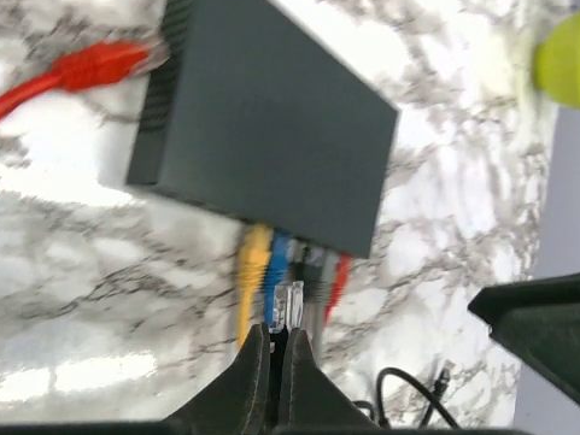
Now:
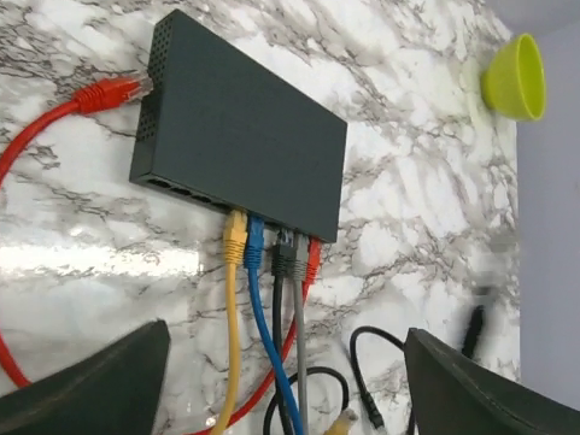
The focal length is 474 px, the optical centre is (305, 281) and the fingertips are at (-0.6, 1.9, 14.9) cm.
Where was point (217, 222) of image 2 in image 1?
[233, 234]
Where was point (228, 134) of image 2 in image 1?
[260, 127]
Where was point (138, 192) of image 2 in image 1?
[136, 198]
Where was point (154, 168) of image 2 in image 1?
[163, 176]
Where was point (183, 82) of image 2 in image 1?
[210, 54]
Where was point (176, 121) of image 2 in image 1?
[196, 109]
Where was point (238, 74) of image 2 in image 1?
[277, 45]
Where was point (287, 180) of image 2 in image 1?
[324, 186]
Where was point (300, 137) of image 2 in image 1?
[344, 131]
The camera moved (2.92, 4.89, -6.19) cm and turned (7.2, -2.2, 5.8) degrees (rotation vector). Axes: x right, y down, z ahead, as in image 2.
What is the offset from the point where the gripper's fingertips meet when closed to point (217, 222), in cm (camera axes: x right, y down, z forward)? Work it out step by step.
Match in image 1: (233, 234)
Lens distortion: small
Without the rotation = (233, 234) rotated by (-7.2, 2.2, -5.8) degrees = (250, 300)
Shift in y = 300 − 222 = 78 px
Pixels from centre = 300 − 281 = 19 px
Depth = (focal length × move down − pixels from centre × move ahead) / shift = (474 × 4.89 − 19 × (-6.19)) / 78 = (2317.86 − (-117.61)) / 78 = 2435.47 / 78 = 31.2 cm
Right of the camera = (x − centre x) × depth / focal length = (217 − 305) × 31.2 / 474 = -5.8 cm
Down from the camera = (y − centre y) × depth / focal length = (222 − 281) × 31.2 / 474 = -3.9 cm
Offset = (right, down, depth) − fingertips = (-5.8, -3.9, 31.2) − (-0.6, 1.9, 14.9) = (-5.2, -5.8, 16.3) cm
Would the fingertips close on that exact spot? no
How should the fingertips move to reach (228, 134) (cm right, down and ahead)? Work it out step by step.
Match in image 1: (260, 127)
Lens distortion: small
Without the rotation = (260, 127) rotated by (-7.2, 2.2, -5.8) degrees = (268, 195)
Shift in y = 195 − 134 = 61 px
Pixels from centre = 195 − 281 = -86 px
Depth = (focal length × move down − pixels from centre × move ahead) / shift = (474 × 4.89 − (-86) × (-6.19)) / 61 = (2317.86 − 532.34) / 61 = 1785.52 / 61 = 29.3 cm
Right of the camera = (x − centre x) × depth / focal length = (228 − 305) × 29.3 / 474 = -4.8 cm
Down from the camera = (y − centre y) × depth / focal length = (134 − 281) × 29.3 / 474 = -9.1 cm
Offset = (right, down, depth) − fingertips = (-4.8, -9.1, 29.3) − (-0.6, 1.9, 14.9) = (-4.2, -11.0, 14.4) cm
Would the fingertips close on that exact spot? no
